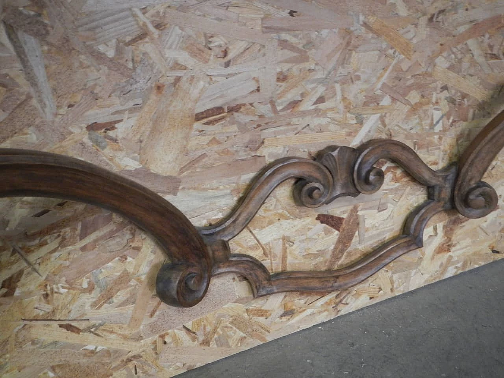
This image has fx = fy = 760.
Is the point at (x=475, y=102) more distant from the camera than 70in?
Nope.
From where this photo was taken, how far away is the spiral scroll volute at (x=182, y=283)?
Roughly 29.8in.
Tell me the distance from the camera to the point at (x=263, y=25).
Roughly 30.4in.
